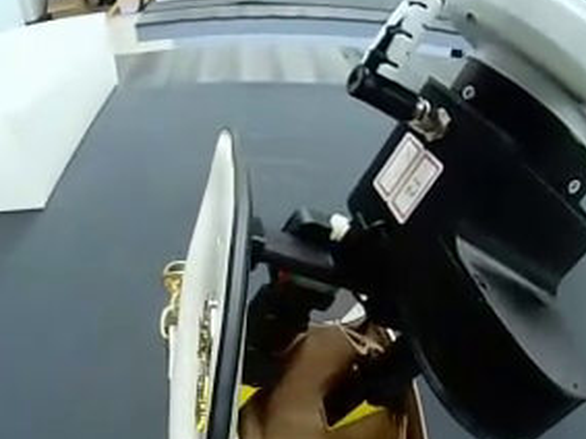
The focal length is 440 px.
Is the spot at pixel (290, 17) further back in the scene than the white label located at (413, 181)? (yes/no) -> yes
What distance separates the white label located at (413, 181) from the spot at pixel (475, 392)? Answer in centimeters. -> approx. 7.3 centimeters
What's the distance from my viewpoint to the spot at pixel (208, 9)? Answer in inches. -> approx. 46.8 inches
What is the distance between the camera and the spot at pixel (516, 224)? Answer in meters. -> approx. 0.134 meters
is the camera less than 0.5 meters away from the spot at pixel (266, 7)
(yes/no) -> no
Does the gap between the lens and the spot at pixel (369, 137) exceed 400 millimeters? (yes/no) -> yes
